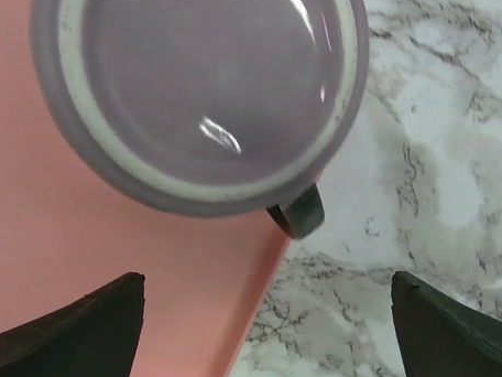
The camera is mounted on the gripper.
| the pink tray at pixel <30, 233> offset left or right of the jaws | Left by 101 millimeters |
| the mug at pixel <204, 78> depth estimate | 103 millimeters |
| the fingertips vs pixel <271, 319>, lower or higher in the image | Higher |
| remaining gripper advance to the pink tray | 33 millimeters |
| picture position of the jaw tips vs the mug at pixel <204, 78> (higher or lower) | Lower |
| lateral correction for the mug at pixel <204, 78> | Left |
